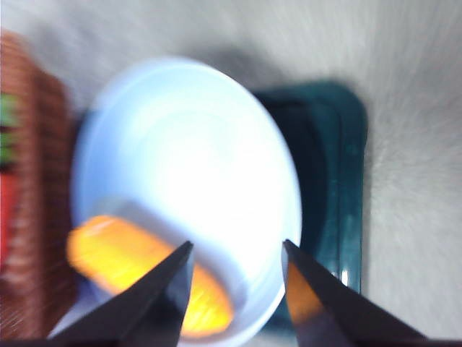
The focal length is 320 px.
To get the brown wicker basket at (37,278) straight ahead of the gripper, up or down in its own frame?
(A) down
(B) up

(A) down

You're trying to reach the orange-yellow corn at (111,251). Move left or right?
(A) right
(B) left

(B) left

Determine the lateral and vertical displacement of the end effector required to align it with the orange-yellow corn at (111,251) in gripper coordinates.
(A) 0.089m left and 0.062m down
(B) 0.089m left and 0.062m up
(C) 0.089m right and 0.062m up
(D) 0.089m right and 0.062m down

(A) 0.089m left and 0.062m down

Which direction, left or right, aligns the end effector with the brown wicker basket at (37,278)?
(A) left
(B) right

(A) left

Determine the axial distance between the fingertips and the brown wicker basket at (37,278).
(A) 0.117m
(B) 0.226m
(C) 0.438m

(A) 0.117m

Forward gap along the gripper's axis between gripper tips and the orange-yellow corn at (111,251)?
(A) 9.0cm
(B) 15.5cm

(A) 9.0cm

